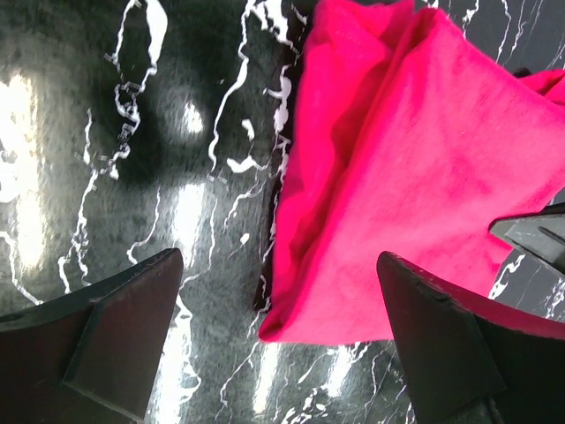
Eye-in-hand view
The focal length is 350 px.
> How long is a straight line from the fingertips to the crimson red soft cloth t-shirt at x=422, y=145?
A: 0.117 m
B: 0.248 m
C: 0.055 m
A
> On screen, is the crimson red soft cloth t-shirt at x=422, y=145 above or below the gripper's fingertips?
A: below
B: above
B
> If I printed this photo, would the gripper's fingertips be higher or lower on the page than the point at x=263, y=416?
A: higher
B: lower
A
